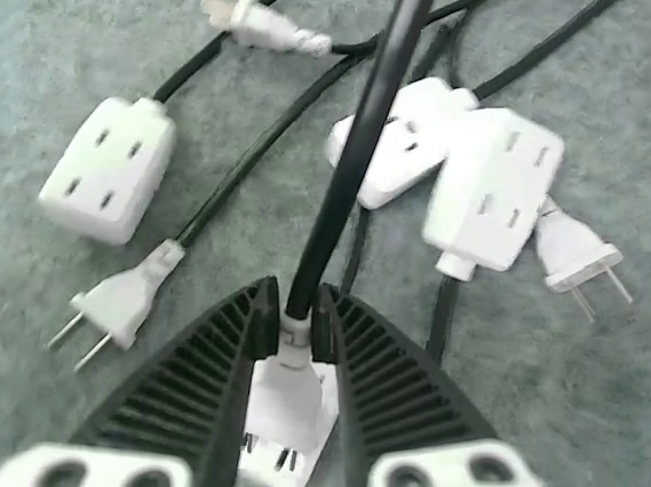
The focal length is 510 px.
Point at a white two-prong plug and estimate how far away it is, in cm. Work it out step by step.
Location: (573, 253)
Endpoints: (555, 292), (599, 237)
Apparent size = sqrt((599 - 555)^2 + (292 - 237)^2) = 70 px
Physical size: about 2.3 cm
Depth = focal length * physical size / apparent size = 510 * 2.3 / 70 = 16.8 cm
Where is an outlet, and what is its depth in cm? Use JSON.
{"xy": [418, 133], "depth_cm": 18.0}
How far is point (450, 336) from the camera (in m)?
0.178
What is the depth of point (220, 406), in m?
0.089
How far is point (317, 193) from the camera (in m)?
0.202
